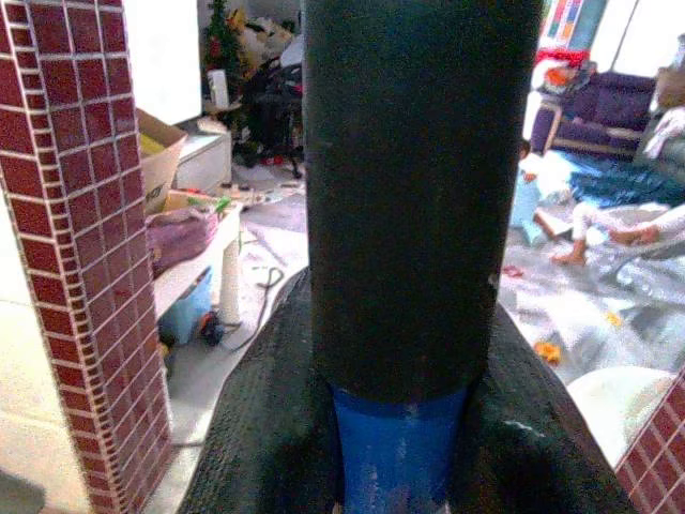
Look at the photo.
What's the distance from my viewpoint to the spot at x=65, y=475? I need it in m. 0.763 m
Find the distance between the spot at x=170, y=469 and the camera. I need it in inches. 36.6 in
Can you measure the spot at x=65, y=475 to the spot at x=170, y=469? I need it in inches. 8.5 in
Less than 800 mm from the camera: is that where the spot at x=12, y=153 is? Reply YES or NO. YES
